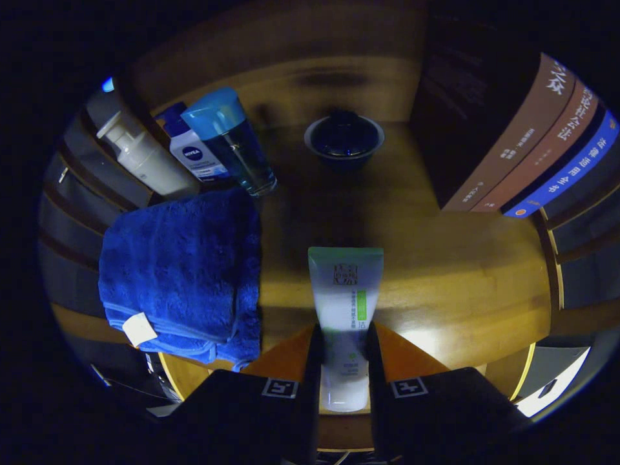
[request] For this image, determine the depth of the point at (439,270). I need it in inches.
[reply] 6.3 inches
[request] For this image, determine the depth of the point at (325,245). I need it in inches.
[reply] 7.6 inches
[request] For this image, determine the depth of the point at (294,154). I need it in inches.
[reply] 9.6 inches
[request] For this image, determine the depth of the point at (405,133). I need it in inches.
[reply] 8.9 inches
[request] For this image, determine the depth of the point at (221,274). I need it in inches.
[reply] 5.6 inches
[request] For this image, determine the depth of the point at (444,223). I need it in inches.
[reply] 6.9 inches
